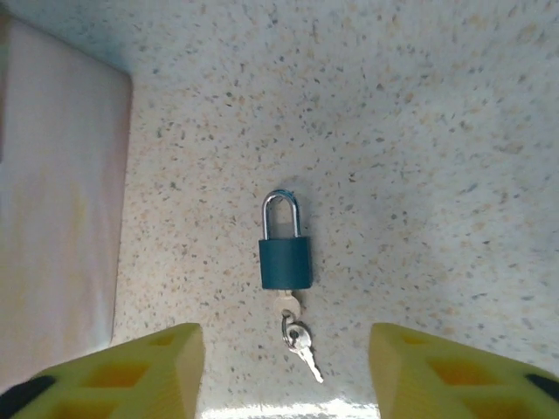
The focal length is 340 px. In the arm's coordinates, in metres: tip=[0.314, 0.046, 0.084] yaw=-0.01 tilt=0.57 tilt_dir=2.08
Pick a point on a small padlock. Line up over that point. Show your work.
Small padlock: at (286, 260)
Going straight down, the gripper lands at: (333, 289)
Offset right in the image ≈ -0.020 m
Offset up in the image ≈ 0.015 m
Image right, in the arm's axes = (cos(yaw), sin(yaw)) = (cos(-0.01), sin(-0.01)) = (1.000, -0.010)
Image up, in the arm's axes = (-sin(yaw), cos(yaw)) = (0.010, 1.000)
Move = offset right · image right + offset up · image up = -0.020 · (1.000, -0.010) + 0.015 · (0.010, 1.000) = (-0.020, 0.015) m
New position = tip + move = (0.314, 0.046) + (-0.020, 0.015) = (0.294, 0.061) m
Length of the move = √((-0.020)² + 0.015²) = 0.025 m
Lined up before moving (within 0.02 m)? 0.025 ≥ 0.02, so no
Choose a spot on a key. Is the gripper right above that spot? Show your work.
Key: at (289, 305)
Going straight down, the gripper lands at: (333, 289)
Offset right in the image ≈ -0.022 m
Offset up in the image ≈ -0.009 m
Image right, in the arm's axes = (cos(yaw), sin(yaw)) = (cos(-0.01), sin(-0.01)) = (1.000, -0.010)
Image up, in the arm's axes = (-sin(yaw), cos(yaw)) = (0.010, 1.000)
Move = offset right · image right + offset up · image up = -0.022 · (1.000, -0.010) + (-0.009) · (0.010, 1.000) = (-0.022, -0.009) m
New position = tip + move = (0.314, 0.046) + (-0.022, -0.009) = (0.292, 0.037) m
Length of the move = √((-0.022)² + (-0.009)²) = 0.024 m
Lined up (within 0.02 m)? 0.024 ≥ 0.02, so no
